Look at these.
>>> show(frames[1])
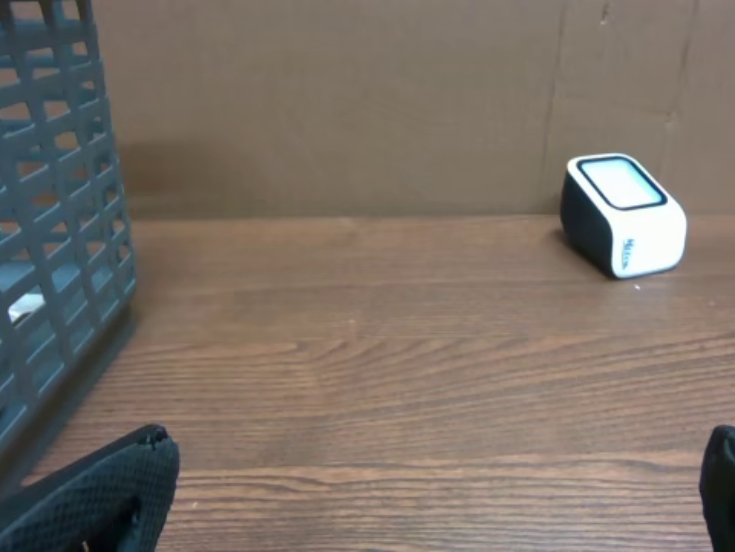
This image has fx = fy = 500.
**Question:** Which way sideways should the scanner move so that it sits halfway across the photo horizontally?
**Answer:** left

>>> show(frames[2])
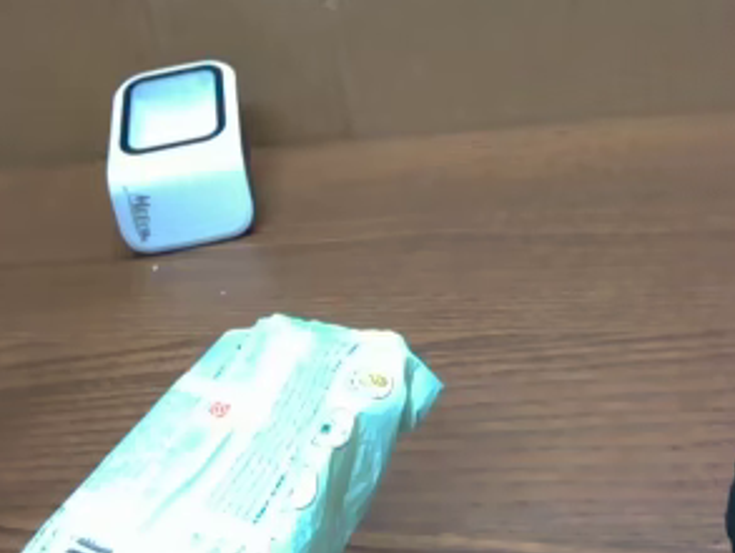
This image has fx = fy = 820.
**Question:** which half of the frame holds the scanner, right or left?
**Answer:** left

